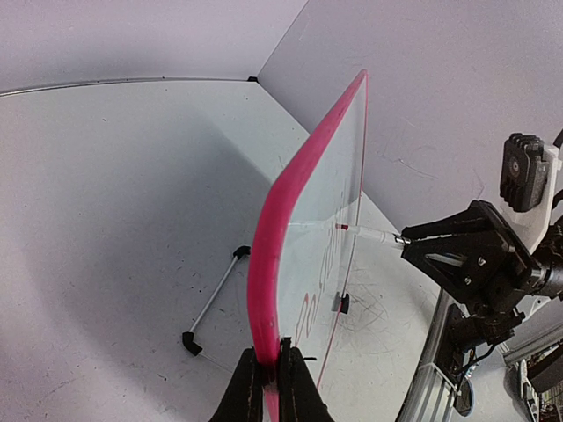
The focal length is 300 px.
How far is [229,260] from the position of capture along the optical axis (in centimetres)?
36.5

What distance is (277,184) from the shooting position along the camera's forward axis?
0.078 m

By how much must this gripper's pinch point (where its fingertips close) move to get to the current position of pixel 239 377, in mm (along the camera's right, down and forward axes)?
(-10, -5, -21)

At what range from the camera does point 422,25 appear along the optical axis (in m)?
0.524

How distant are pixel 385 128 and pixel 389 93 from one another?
0.083 metres

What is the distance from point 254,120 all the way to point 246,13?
25.5 centimetres

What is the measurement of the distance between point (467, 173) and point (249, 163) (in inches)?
18.56

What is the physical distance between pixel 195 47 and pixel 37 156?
418 mm

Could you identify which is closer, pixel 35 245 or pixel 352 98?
pixel 352 98

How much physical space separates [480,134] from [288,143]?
0.429 meters

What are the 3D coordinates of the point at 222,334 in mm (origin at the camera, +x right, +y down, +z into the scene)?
(-56, 138, 298)

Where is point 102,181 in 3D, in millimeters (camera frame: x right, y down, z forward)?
(-214, -30, 332)

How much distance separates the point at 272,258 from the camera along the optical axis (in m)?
0.067

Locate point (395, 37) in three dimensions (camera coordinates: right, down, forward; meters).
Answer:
(0.276, -0.382, 0.570)

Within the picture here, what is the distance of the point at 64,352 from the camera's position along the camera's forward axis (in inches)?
7.79

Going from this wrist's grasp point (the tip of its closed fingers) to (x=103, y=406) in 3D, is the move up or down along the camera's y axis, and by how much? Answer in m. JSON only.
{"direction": "down", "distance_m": 0.121}

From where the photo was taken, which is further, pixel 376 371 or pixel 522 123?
pixel 522 123

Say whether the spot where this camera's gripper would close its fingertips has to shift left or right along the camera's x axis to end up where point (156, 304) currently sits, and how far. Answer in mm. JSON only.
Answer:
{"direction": "left", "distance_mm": 121}

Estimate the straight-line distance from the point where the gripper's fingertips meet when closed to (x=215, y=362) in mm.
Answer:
218

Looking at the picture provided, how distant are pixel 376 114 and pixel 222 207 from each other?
17.63 inches

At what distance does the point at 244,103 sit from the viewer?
656mm

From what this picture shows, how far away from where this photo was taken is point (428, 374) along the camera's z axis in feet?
1.299

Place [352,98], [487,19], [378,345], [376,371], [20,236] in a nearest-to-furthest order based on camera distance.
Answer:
[352,98] → [20,236] → [376,371] → [378,345] → [487,19]

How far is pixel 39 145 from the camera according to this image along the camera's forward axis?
304 mm

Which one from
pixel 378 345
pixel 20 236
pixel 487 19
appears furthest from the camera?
pixel 487 19

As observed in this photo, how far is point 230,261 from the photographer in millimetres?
366
